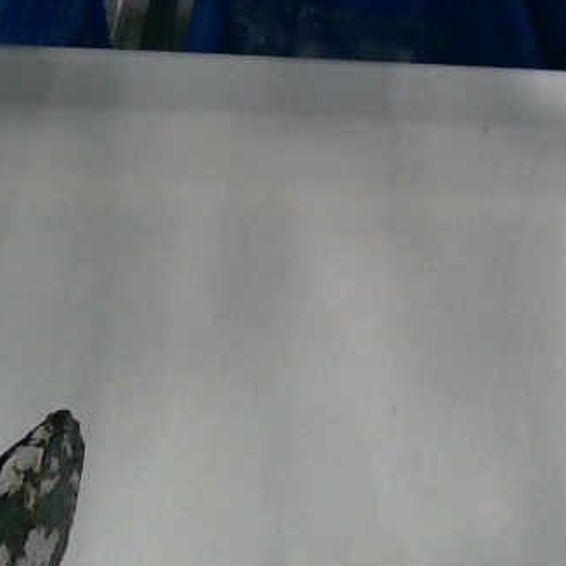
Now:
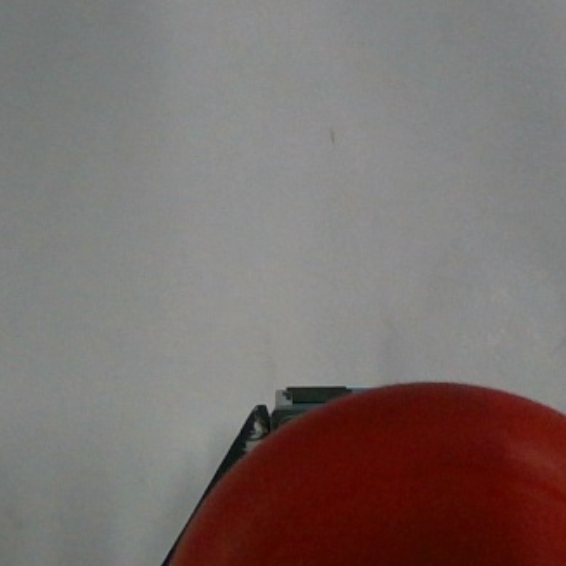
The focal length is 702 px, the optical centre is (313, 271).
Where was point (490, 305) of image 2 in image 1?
[490, 534]
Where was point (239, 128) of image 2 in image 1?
[343, 404]
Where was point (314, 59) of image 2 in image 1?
[390, 362]
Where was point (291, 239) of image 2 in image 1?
[372, 481]
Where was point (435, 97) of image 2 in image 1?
[463, 394]
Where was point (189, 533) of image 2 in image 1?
on the gripper
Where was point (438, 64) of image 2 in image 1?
[466, 372]
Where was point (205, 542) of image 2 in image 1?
on the gripper
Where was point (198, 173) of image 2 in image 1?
[317, 432]
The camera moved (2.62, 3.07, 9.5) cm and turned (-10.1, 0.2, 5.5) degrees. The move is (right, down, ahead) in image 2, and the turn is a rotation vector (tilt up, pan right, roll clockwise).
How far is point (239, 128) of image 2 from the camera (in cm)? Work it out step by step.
In image 1: (343, 404)
Lens distortion: small
With the camera's turn undone = (343, 404) rotated by (10.1, -0.2, -5.5) degrees = (347, 276)
Disparity in y = 276 − 128 = 148 px
Pixels from centre = 276 − 271 = 5 px
Depth = (focal length × move down − pixels from centre × move ahead) / disparity = (702 × 3.07 − 5 × 9.5) / 148 = (2155.14 − 47.5) / 148 = 2107.64 / 148 = 14.2 cm
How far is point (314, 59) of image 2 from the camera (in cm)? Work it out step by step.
In image 1: (390, 362)
Lens distortion: small
With the camera's turn undone = (390, 362) rotated by (10.1, -0.2, -5.5) degrees = (389, 230)
Disparity in y = 230 − 59 = 171 px
Pixels from centre = 230 − 271 = -41 px
Depth = (focal length × move down − pixels from centre × move ahead) / disparity = (702 × 3.07 − (-41) × 9.5) / 171 = (2155.14 − (-389.5)) / 171 = 2544.64 / 171 = 14.9 cm
